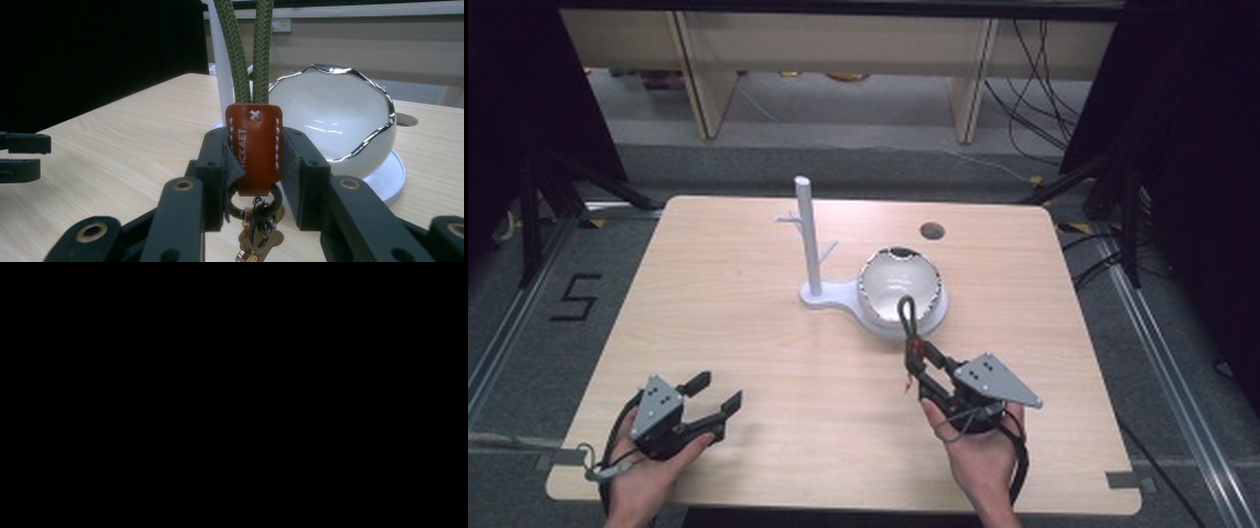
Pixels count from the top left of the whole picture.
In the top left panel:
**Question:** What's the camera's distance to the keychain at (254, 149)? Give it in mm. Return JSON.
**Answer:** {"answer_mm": 81}

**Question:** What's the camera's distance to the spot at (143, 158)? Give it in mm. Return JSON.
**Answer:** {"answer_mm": 339}

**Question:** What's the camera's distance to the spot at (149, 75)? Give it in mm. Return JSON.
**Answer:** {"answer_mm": 1183}

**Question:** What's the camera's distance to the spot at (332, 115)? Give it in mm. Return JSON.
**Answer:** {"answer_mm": 277}

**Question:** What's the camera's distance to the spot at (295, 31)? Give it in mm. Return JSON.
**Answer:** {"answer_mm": 1544}

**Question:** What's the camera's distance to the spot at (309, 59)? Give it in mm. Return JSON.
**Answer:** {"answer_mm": 1596}

